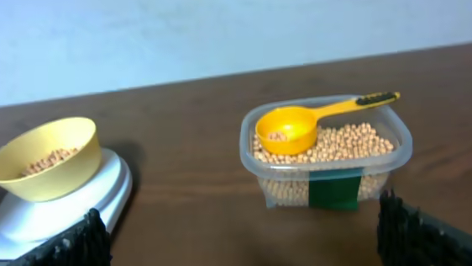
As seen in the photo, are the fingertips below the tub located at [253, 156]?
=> yes
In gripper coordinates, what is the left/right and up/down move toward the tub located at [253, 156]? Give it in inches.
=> right: 0.7 in, then down: 2.5 in
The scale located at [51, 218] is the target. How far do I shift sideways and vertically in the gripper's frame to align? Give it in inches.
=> left: 7.5 in, then down: 4.9 in
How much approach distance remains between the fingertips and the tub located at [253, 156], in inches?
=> 6.7 in
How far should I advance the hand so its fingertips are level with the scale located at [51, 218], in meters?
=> 0.145 m
